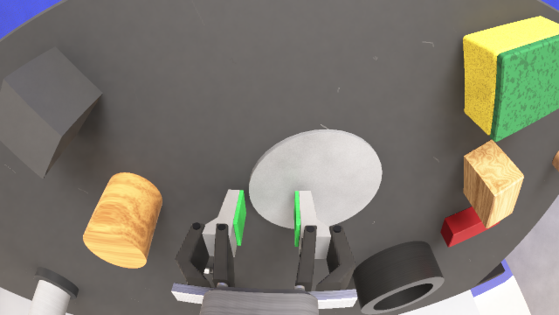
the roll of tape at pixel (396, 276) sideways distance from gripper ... 127 millimeters to the right.
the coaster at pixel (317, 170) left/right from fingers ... 31 millimeters to the right.
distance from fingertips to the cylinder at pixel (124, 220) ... 97 millimeters.
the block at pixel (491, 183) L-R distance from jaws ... 163 millimeters to the right.
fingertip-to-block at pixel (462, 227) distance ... 203 millimeters.
